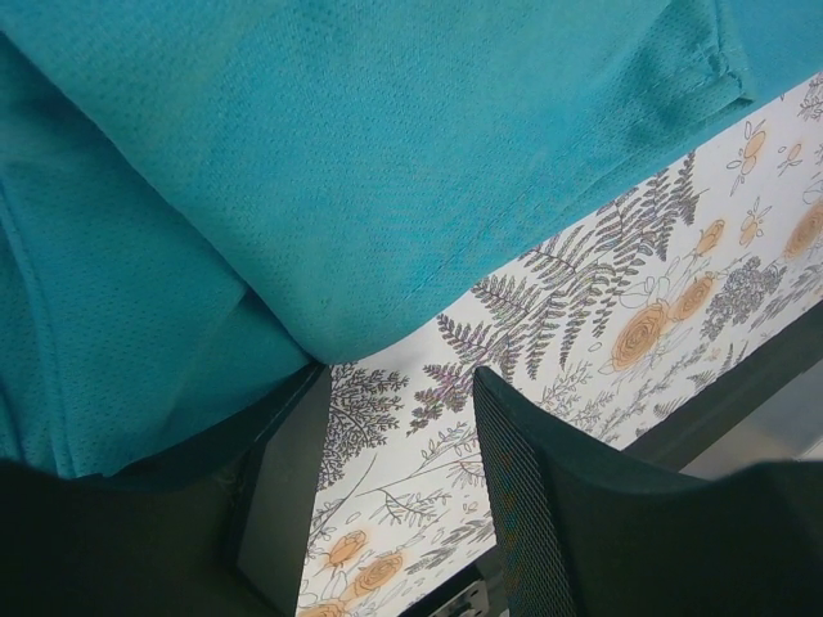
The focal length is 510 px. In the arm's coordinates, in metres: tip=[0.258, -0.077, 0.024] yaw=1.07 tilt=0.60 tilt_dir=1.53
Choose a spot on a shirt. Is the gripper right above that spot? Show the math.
Shirt: at (361, 169)
Going straight down, the gripper lands at: (375, 349)
Error right in the image ≈ -0.010 m
Error up in the image ≈ 0.065 m
Image right, in the arm's axes = (cos(yaw), sin(yaw)) = (cos(1.07), sin(1.07)) = (0.480, 0.877)
Image up, in the arm's axes = (-sin(yaw), cos(yaw)) = (-0.877, 0.480)
Move = error right × image right + error up × image up = -0.010 × (0.480, 0.877) + 0.065 × (-0.877, 0.480) = (-0.062, 0.022) m
New position = tip + move = (0.258, -0.077) + (-0.062, 0.022) = (0.196, -0.055) m
Distance to move = √((-0.062)² + 0.022²) = 0.066 m
Lined up (within 0.02 m)? 0.066 ≥ 0.02, so no
